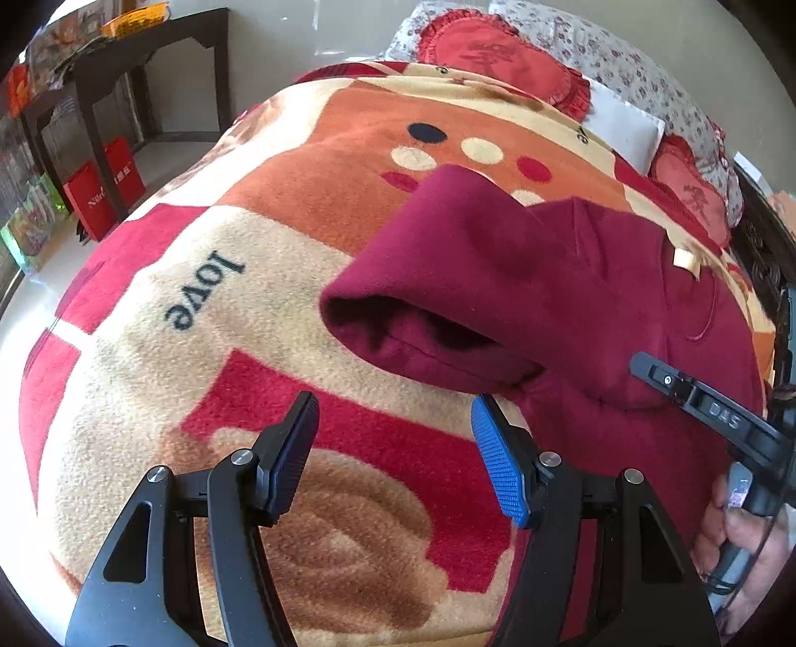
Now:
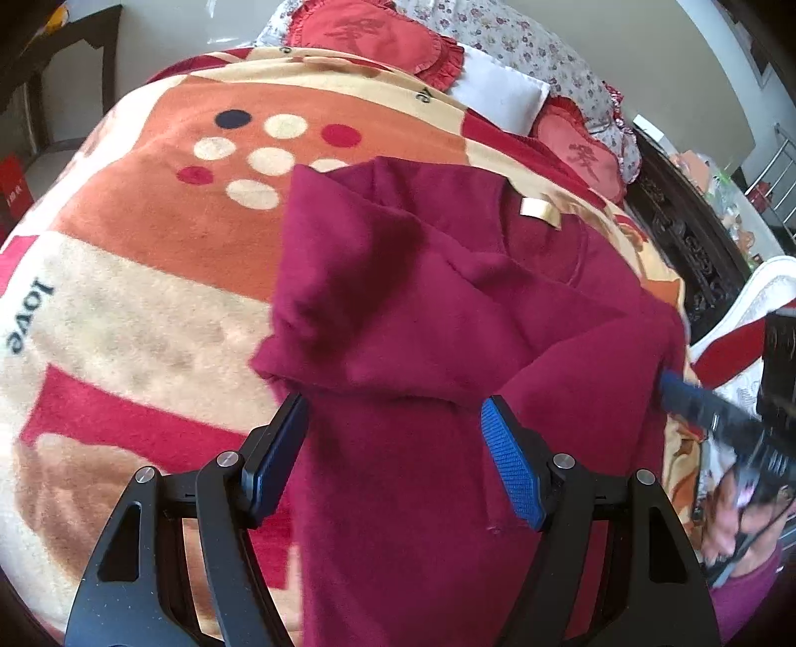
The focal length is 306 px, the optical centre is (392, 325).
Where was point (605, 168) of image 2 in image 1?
[714, 211]
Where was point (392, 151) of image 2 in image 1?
[579, 191]
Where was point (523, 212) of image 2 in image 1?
[674, 262]
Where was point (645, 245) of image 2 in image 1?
[750, 294]
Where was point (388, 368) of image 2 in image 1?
[600, 392]
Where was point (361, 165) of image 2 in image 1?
[560, 204]
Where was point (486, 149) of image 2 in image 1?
[637, 194]
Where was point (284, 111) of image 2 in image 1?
[476, 135]
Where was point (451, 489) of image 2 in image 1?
hidden
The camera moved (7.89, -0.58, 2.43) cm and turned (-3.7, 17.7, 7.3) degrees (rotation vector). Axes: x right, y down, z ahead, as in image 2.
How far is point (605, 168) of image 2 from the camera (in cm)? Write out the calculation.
In image 1: (714, 211)
Lens distortion: too large to triangulate
Depth ≈ 68.5 cm
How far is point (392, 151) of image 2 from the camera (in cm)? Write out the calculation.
In image 1: (579, 191)
Lens distortion: too large to triangulate
Depth ≈ 23.4 cm
